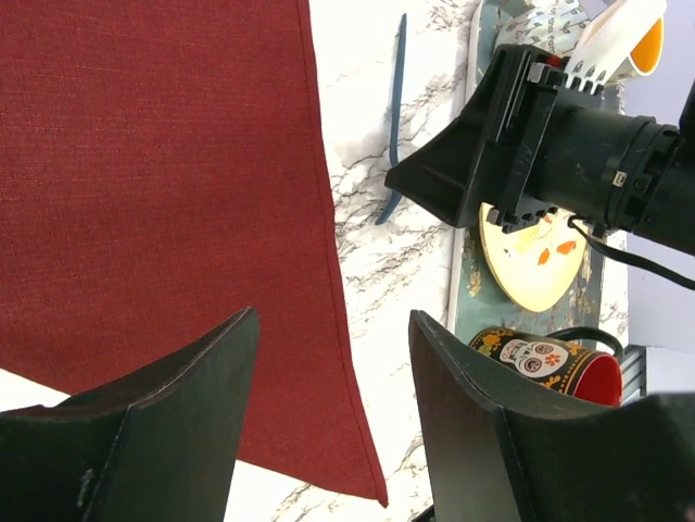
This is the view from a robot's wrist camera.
Of the spot at (x=98, y=156) and the spot at (x=550, y=41), the more remote from the camera is the spot at (x=550, y=41).
Of the spot at (x=500, y=297) and the spot at (x=586, y=357), the more remote from the camera is the spot at (x=500, y=297).
Of the spot at (x=679, y=91) and the spot at (x=396, y=325), the more remote from the camera is the spot at (x=679, y=91).
distance from the spot at (x=396, y=325) to the spot at (x=550, y=41) is roughly 28cm
The depth at the spot at (x=168, y=59) is 25cm.
The spot at (x=98, y=156) lies at a distance from the spot at (x=168, y=59) of about 7cm.
